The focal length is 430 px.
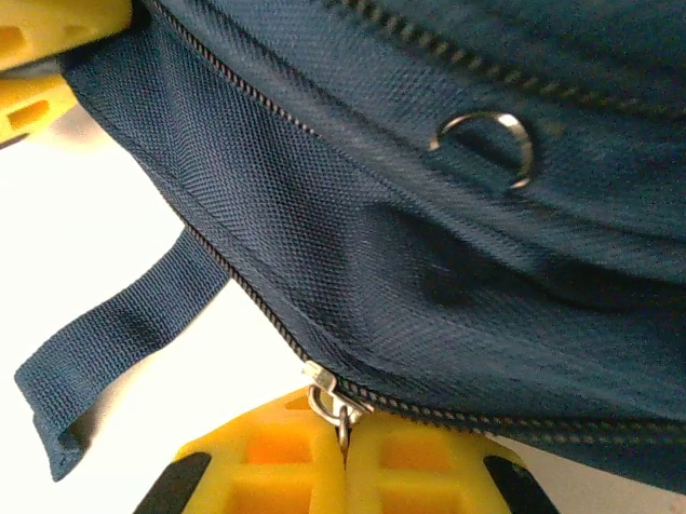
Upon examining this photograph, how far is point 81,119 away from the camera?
16.3 centimetres

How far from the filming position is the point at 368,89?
65 millimetres

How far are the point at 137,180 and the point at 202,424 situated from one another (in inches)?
3.36

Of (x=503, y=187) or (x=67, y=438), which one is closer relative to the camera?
(x=503, y=187)

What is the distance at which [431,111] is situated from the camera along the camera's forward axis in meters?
0.06

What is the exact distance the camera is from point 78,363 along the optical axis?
131 mm

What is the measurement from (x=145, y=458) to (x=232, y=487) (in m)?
0.10

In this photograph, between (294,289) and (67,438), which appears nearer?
(294,289)

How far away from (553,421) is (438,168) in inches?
1.77

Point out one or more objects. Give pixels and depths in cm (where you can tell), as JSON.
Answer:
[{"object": "metal D-ring", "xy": [486, 144]}, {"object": "loose navy strap", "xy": [117, 342], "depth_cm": 12.9}]

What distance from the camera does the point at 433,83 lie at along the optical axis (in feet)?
0.20

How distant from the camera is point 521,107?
60 mm

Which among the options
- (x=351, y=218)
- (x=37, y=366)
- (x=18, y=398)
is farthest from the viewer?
(x=18, y=398)

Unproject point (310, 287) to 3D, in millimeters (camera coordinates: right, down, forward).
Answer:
(-6, 5, 75)

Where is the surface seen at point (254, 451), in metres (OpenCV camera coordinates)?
(-0.014, 0.032, 0.068)

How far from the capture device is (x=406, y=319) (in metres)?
0.07

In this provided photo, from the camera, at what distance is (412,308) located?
66 millimetres

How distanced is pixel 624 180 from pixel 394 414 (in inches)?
1.97
